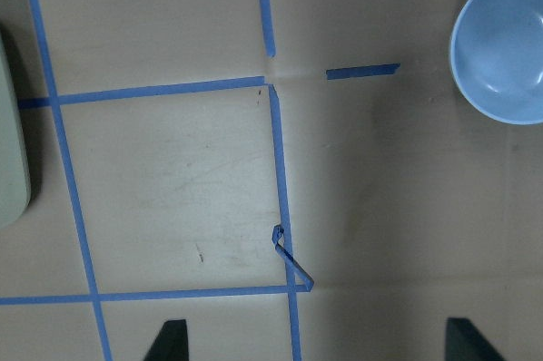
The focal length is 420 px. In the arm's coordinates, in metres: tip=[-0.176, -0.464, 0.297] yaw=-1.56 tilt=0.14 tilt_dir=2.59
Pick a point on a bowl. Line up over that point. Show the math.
Bowl: at (513, 34)
Where the gripper would land: (319, 163)
Gap right in the image ≈ 0.184 m
Gap up in the image ≈ 0.128 m
Image right, in the arm's axes = (cos(yaw), sin(yaw)) = (cos(-1.56), sin(-1.56)) = (0.011, -1.000)
Image up, in the arm's axes = (-sin(yaw), cos(yaw)) = (1.000, 0.011)
Move = gap right × image right + gap up × image up = 0.184 × (0.011, -1.000) + 0.128 × (1.000, 0.011) = (0.130, -0.183) m
Target = tip + move = (-0.176, -0.464) + (0.130, -0.183) = (-0.046, -0.647) m
Length of the move = √(0.130² + (-0.183)²) = 0.224 m
Lined up before moving (within 0.02 m)? 0.224 ≥ 0.02, so no
